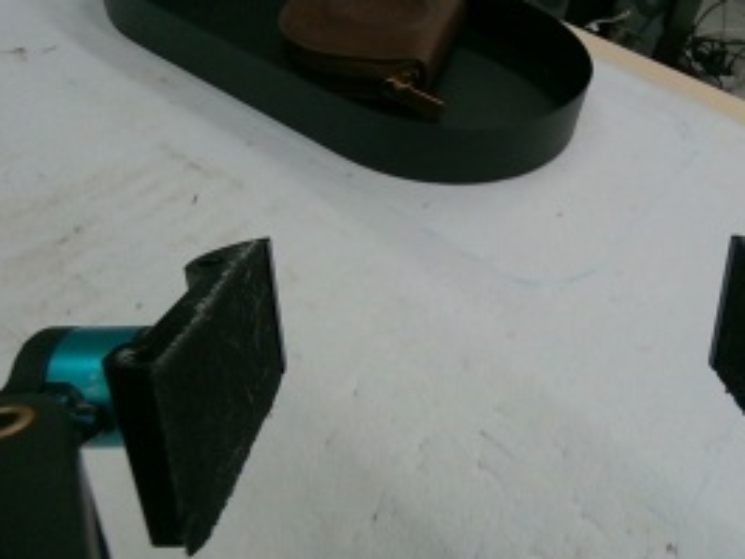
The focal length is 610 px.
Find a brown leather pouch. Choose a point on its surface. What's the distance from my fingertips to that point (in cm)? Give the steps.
Where the fingertips would meet: at (497, 344), depth ≈ 11.2 cm
Brown leather pouch: at (369, 21), depth ≈ 30.6 cm
Ahead = object depth - fingertip depth = 30.6 - 11.2 = 19.4 cm
Right of the fingertips ≈ -4.9 cm
Down from the fingertips ≈ -15.1 cm
Total distance = √(ahead² + right² + down²) = √(19.4² + (-4.9)² + (-15.1)²) = 25.1 cm
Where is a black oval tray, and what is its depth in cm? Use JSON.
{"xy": [510, 139], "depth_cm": 26.4}
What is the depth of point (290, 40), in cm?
29.5
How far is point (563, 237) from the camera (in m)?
0.261
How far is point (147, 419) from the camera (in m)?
0.072
